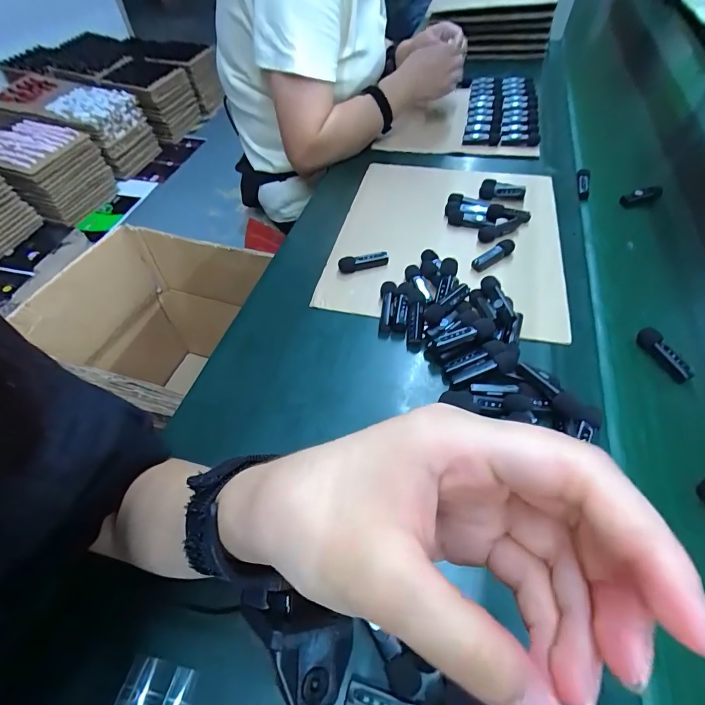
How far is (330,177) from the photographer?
668 mm

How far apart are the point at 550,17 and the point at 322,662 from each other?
1.238 m

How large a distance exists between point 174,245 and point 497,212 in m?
0.556

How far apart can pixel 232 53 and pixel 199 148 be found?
2.039m

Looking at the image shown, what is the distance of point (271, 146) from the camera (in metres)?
0.761

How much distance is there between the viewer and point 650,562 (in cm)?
8.0

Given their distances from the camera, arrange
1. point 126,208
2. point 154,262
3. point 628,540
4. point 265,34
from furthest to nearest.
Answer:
point 126,208, point 154,262, point 265,34, point 628,540

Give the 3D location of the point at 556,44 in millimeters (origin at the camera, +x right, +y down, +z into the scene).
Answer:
(520, -788, 971)

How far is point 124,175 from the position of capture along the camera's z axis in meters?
2.072

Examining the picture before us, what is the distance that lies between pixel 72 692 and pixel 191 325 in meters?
0.789

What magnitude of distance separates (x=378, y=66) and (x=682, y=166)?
91.3 centimetres

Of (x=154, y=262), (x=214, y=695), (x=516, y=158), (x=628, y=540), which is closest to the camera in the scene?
(x=628, y=540)

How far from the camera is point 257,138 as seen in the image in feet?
2.537

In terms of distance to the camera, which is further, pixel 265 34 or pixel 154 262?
pixel 154 262

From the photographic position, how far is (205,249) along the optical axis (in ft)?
2.247

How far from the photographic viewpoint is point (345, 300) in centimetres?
45.8

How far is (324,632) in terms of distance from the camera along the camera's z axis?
0.476ft

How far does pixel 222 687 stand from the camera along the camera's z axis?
249 millimetres

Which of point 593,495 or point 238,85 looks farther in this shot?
point 238,85

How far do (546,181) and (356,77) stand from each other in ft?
1.331

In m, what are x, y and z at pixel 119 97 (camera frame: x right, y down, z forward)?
(-1.310, -1.430, 2.136)

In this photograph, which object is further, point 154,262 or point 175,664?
point 154,262

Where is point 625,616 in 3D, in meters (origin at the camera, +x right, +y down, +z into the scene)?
(0.064, 0.062, 0.089)
